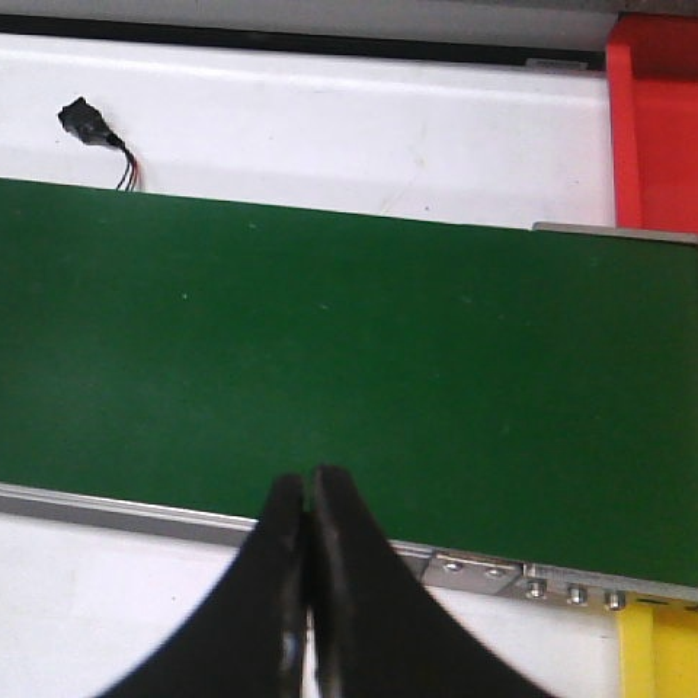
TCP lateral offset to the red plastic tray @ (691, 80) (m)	0.23 to the right
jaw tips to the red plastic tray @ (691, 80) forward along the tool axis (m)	0.38
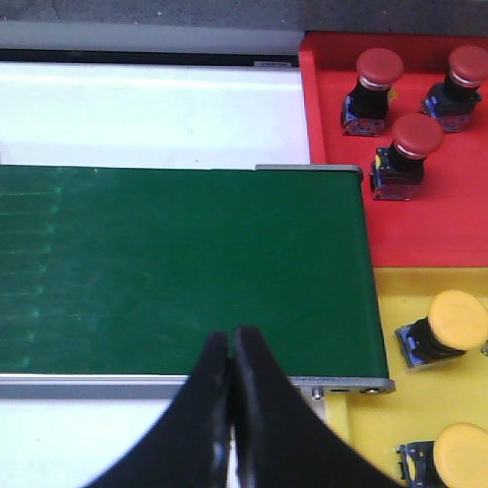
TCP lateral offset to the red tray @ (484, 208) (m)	0.21 to the right
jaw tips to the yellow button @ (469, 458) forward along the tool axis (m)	0.11
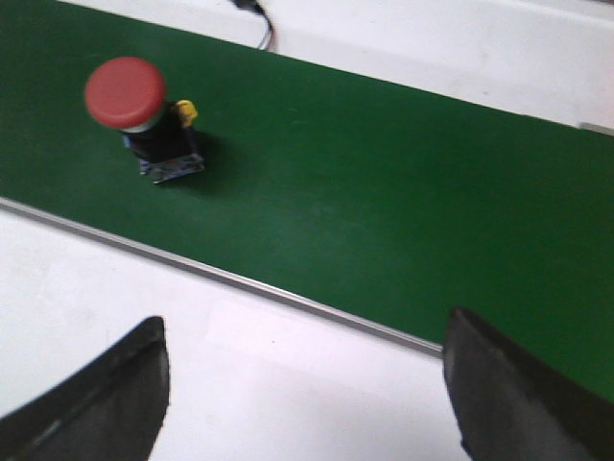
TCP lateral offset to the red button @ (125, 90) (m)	0.09 to the left
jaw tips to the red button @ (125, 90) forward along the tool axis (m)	0.13
